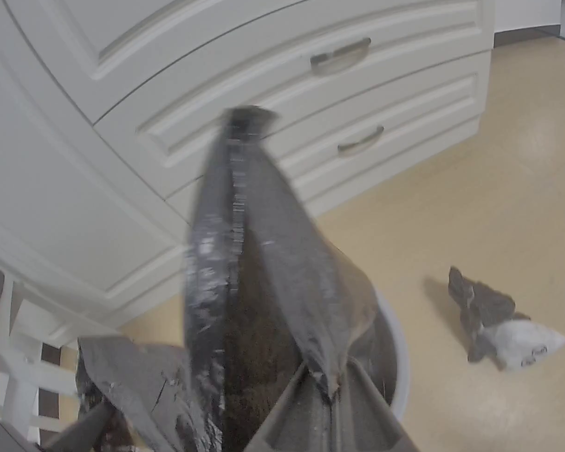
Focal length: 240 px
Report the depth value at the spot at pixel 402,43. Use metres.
around 0.336 m
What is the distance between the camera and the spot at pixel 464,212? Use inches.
around 17.3 in
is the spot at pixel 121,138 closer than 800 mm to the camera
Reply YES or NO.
YES
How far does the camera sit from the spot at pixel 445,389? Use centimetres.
around 28.2 cm
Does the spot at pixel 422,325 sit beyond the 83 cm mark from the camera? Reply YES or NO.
NO
